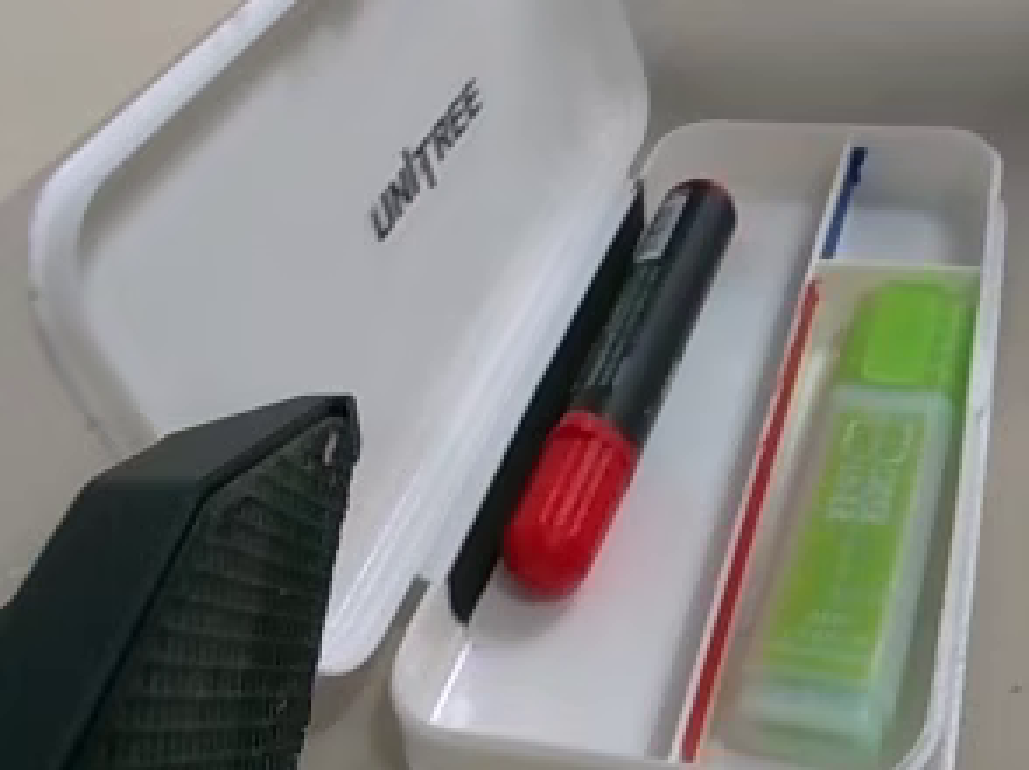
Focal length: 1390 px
Looking at the picture, what's the actual width of the green marker at x=820, y=680 in m? Roughly is fine. -> ~0.02 m
Could you estimate how far the green marker at x=820, y=680 is from the camera in m? Roughly is fine. -> ~0.23 m
From the camera, how far is the red marker at x=586, y=463 in m? Roughly is fine. -> ~0.26 m
